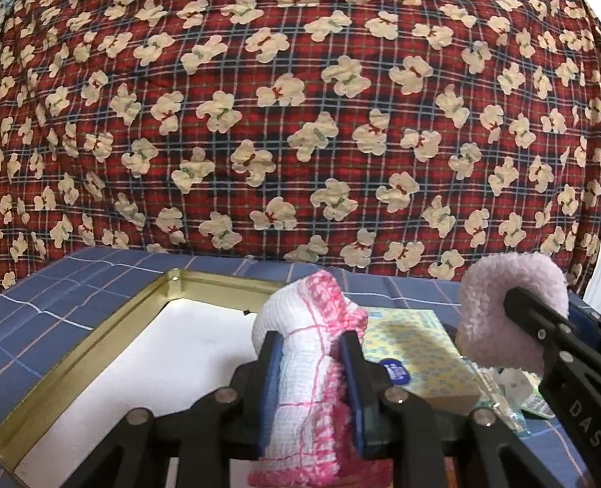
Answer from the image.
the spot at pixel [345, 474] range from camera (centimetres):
6.7
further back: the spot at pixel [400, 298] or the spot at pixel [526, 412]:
spot at pixel [400, 298]
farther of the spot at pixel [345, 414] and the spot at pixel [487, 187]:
spot at pixel [487, 187]
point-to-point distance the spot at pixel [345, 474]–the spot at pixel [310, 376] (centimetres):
3.8
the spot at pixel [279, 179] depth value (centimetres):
46.7
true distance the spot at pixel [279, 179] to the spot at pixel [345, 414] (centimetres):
42.2
